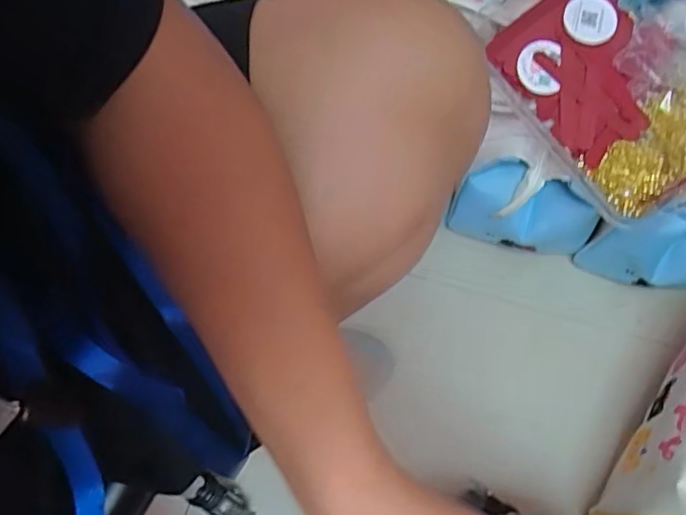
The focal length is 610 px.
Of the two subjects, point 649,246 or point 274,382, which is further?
point 649,246

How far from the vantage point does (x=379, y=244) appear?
0.365 m

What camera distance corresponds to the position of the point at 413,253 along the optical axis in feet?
1.246

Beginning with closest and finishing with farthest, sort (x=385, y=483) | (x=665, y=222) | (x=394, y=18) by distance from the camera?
(x=385, y=483), (x=394, y=18), (x=665, y=222)

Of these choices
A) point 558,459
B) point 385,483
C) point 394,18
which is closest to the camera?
point 385,483

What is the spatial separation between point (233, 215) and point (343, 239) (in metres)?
0.100

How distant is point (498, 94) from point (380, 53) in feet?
1.051

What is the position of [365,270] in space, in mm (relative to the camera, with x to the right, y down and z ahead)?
(15, 9, 373)

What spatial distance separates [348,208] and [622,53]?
39.6 centimetres

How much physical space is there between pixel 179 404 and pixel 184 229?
0.355ft

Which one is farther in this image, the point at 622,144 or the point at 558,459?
the point at 558,459

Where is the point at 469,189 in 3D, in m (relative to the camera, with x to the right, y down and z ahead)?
(0.135, -0.070, 0.637)

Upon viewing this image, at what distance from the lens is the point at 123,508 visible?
45.5 centimetres

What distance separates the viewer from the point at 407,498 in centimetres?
24.7

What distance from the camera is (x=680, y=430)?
0.510m

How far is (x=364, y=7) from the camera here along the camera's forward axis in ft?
1.050

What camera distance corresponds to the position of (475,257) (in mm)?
734

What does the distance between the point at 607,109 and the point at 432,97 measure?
353 mm

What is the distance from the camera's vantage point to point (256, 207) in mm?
271

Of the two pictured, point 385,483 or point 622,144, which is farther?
point 622,144

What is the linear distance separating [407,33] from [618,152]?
361mm

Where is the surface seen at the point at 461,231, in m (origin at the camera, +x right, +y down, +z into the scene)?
(0.142, -0.030, 0.720)

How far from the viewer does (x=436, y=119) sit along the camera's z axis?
326mm
